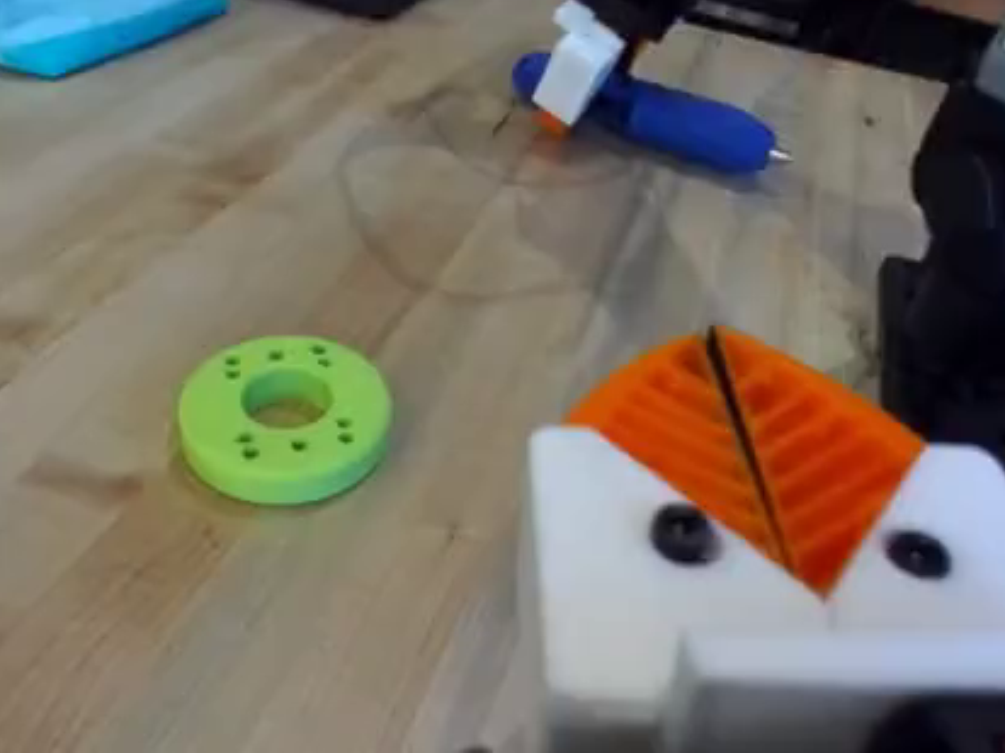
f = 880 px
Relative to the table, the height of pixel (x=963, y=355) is 3.6 cm.
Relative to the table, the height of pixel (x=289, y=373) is 1.7 cm.
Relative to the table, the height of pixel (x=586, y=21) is 9.5 cm.
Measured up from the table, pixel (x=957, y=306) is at 5.8 cm.
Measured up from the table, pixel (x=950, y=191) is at 10.9 cm.
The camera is 28.2 cm above the table.
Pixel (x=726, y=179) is 0.0 cm above the table.
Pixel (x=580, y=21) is 9.4 cm above the table.
